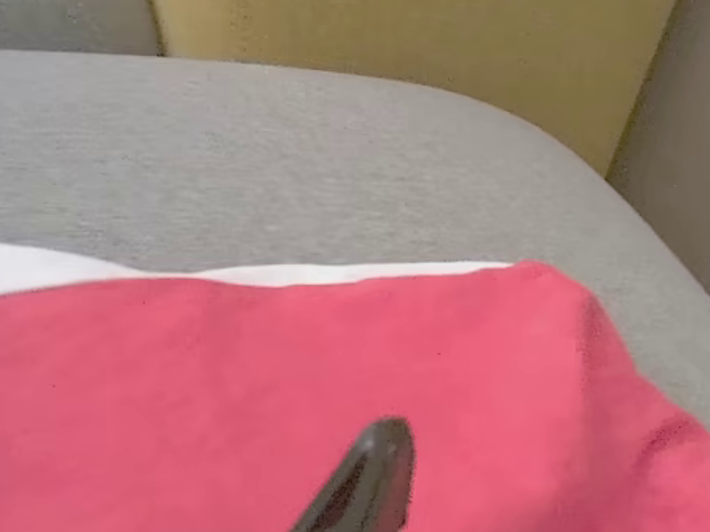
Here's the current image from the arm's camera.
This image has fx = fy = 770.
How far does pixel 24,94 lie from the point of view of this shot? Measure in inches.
11.8
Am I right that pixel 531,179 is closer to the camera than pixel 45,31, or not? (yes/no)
Yes
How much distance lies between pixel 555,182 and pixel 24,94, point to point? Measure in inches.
7.8
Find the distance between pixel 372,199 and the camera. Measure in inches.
11.1
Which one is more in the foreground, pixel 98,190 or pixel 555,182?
pixel 98,190
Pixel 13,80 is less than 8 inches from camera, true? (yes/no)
No
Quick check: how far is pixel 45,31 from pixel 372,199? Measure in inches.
11.3
